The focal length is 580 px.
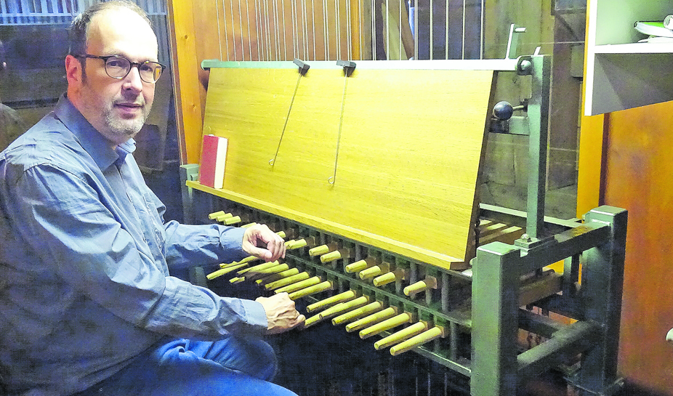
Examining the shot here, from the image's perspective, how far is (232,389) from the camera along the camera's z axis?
102 cm

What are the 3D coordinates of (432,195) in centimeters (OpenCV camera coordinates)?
(19, 0, 116)

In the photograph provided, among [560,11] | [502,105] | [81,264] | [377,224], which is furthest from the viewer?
[560,11]

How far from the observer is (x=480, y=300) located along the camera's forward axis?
3.51ft

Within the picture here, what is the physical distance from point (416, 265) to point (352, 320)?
0.32 m

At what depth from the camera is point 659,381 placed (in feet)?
5.29

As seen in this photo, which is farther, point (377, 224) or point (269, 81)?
point (269, 81)

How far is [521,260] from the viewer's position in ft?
3.50

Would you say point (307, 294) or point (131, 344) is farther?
point (307, 294)

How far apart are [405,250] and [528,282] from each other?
0.29 metres

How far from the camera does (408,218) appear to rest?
1201 mm

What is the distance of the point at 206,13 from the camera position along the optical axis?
4.19ft

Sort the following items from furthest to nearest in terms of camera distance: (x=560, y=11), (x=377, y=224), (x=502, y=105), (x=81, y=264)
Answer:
(x=560, y=11), (x=377, y=224), (x=502, y=105), (x=81, y=264)

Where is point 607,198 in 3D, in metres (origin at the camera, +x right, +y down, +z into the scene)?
(0.73, 0.00, 1.58)

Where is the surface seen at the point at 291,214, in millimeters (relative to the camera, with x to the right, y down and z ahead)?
(-110, 41, 1407)

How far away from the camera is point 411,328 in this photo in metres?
1.19

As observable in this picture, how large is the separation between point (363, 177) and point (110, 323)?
2.06ft

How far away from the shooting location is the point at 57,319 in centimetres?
83

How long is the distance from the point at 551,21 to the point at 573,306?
752mm

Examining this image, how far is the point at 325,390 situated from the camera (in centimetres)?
120

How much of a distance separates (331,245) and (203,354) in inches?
15.6

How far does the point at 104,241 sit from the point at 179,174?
0.31 m

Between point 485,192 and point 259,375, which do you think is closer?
point 259,375
